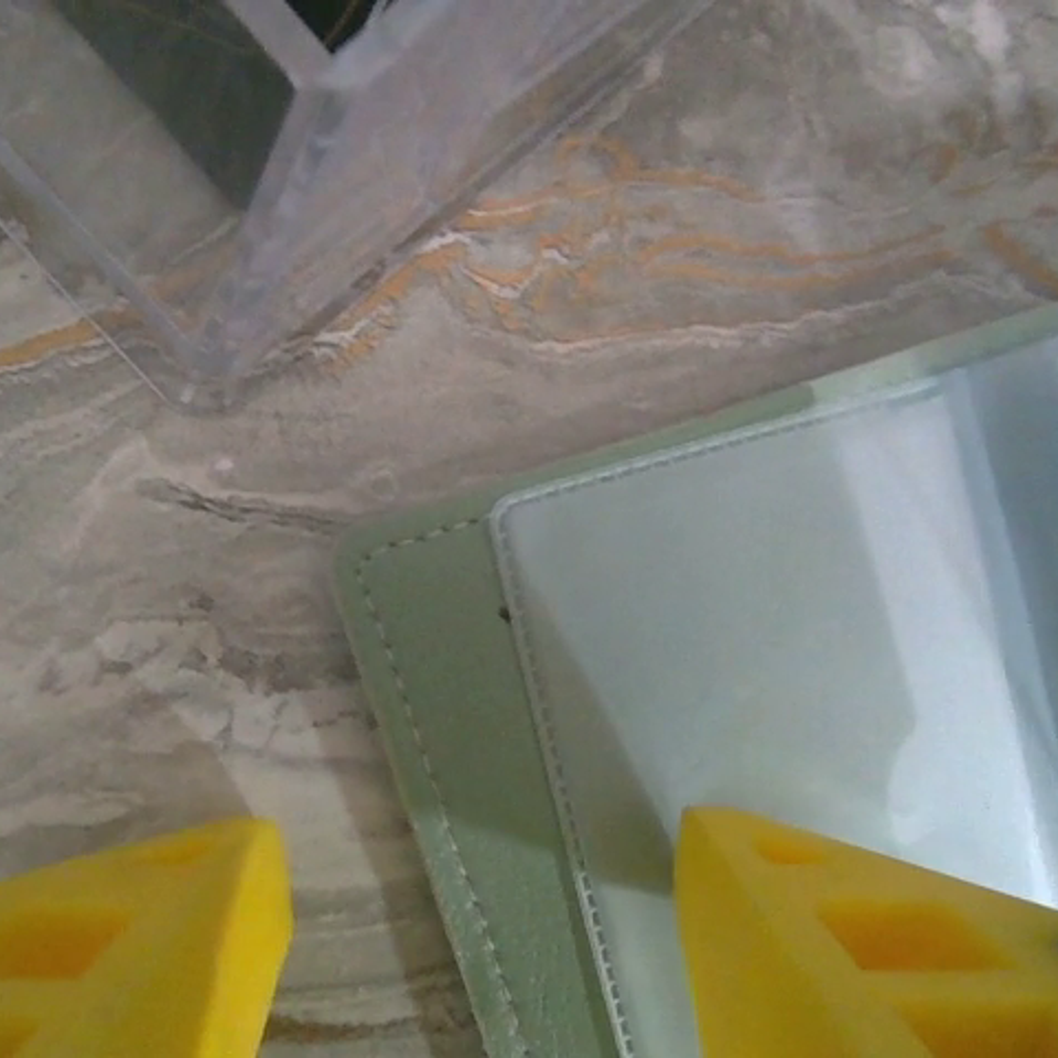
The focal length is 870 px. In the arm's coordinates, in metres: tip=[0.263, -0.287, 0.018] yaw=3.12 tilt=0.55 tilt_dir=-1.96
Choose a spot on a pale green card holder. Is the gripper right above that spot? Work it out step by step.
Pale green card holder: pixel (435, 618)
Going straight down, the gripper lands at: (471, 851)
Gap right in the picture ~ -0.005 m
Gap up in the picture ~ 0.025 m
Picture right, in the arm's axes = (cos(yaw), sin(yaw)) = (cos(3.12), sin(3.12)) = (-1.000, 0.022)
Picture up, in the arm's axes = (-sin(yaw), cos(yaw)) = (-0.022, -1.000)
Move = gap right * picture right + gap up * picture up = -0.005 * (-1.000, 0.022) + 0.025 * (-0.022, -1.000) = (0.004, -0.025) m
New position = tip + move = (0.263, -0.287) + (0.004, -0.025) = (0.267, -0.312) m
Length of the move = sqrt(0.004**2 + (-0.025)**2) = 0.025 m
Lined up (within 0.02 m)? 0.025 >= 0.02, so no
